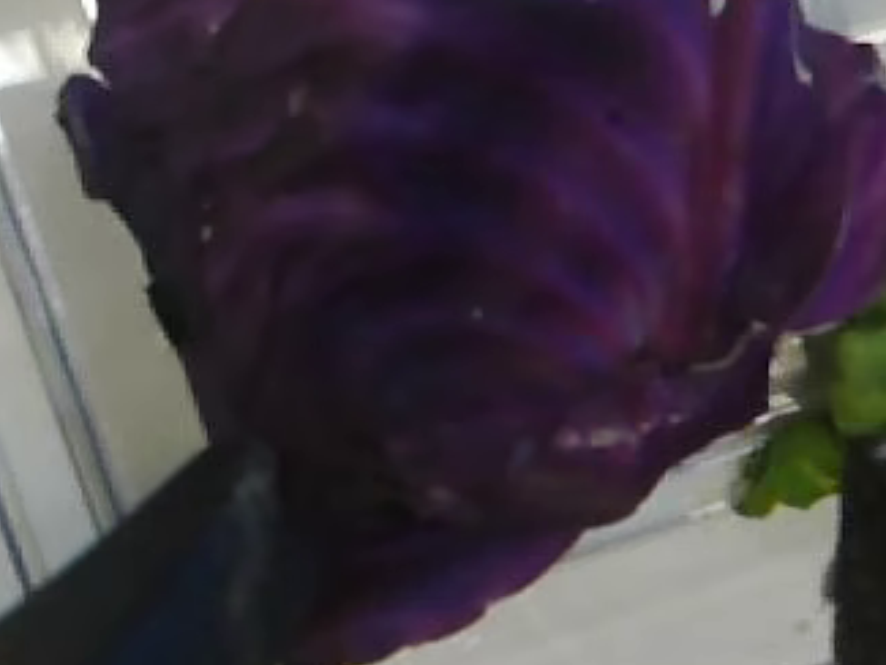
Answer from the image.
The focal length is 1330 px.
Query: Tell me if the tool tip is pointed at the dark purple cabbage @ (472, 134) with no more than 0.4 inches of miss.
Result: no
Query: If the hand keeps moving straight where it points, how far until the fingertips are level with the dark purple cabbage @ (472, 134)? Give it in inches. No need to be exact. Say it as you would aloud.
Result: two inches
